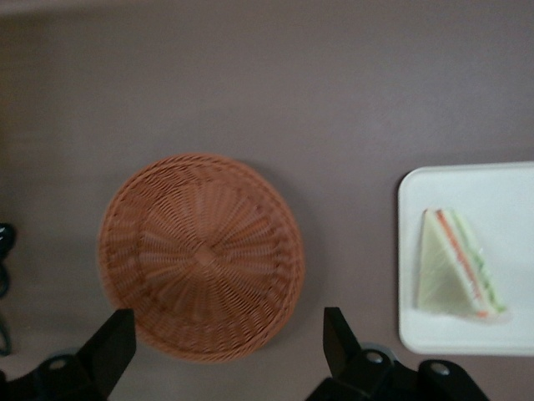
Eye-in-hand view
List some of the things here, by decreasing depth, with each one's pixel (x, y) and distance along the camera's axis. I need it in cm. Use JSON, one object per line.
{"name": "brown wicker basket", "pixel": [207, 256], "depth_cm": 48.4}
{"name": "sandwich", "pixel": [455, 278], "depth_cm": 44.5}
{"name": "white rectangular tray", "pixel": [497, 200], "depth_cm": 43.6}

